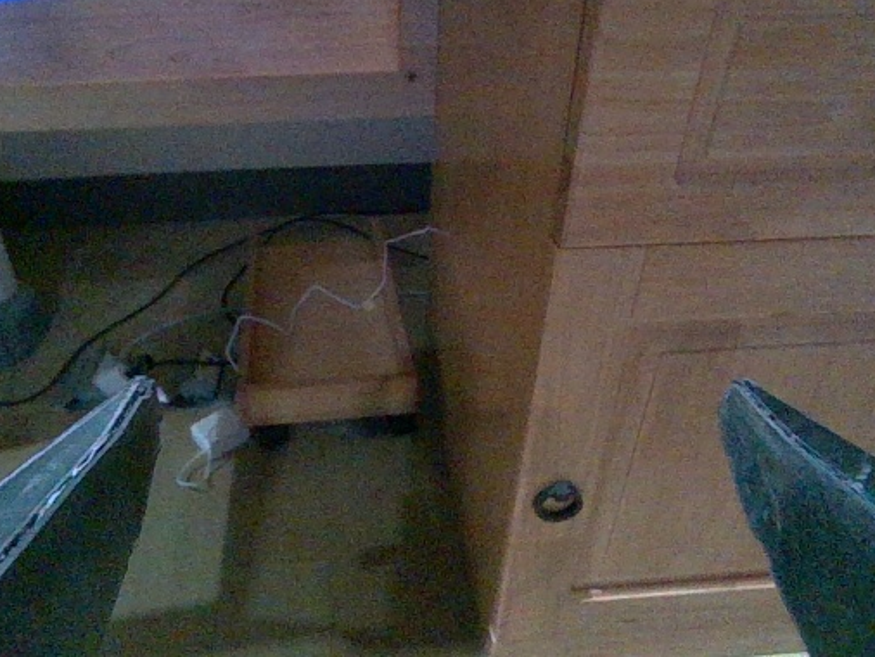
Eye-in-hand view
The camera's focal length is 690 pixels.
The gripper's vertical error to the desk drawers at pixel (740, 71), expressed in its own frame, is 0.03 m down.
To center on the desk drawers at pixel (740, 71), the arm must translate right.
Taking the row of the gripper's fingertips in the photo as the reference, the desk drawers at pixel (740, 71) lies above it.
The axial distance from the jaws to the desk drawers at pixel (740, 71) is 0.30 m.
